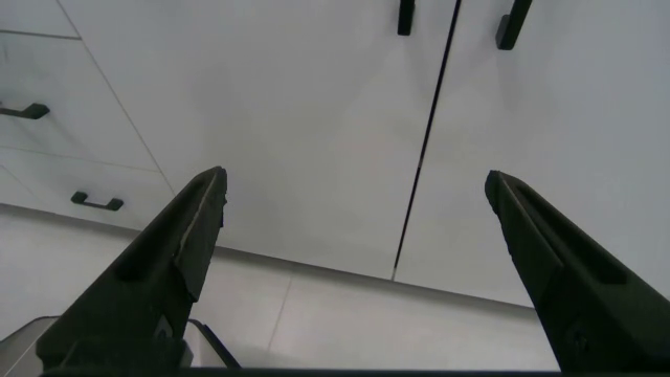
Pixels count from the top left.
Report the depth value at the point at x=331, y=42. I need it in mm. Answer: Estimated at 320 millimeters.
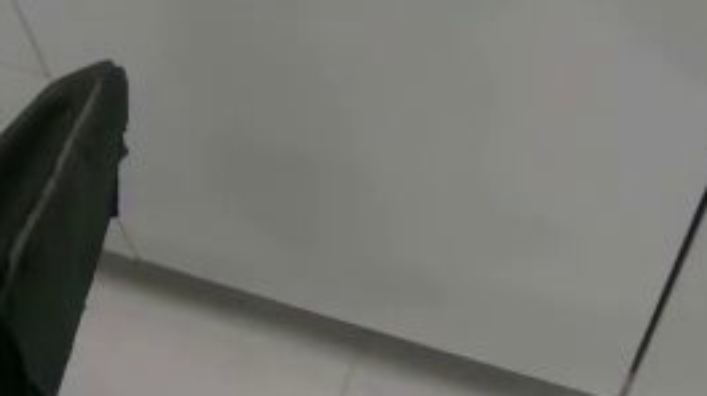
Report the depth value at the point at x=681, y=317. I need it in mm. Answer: Estimated at 557 millimeters.
